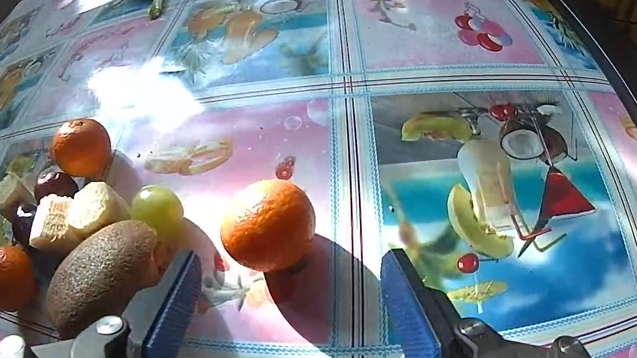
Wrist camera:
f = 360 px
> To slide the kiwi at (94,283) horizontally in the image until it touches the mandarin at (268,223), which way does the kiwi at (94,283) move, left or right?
right
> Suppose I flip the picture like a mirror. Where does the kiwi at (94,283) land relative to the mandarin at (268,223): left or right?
right
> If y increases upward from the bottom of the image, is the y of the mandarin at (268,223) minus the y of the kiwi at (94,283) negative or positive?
positive
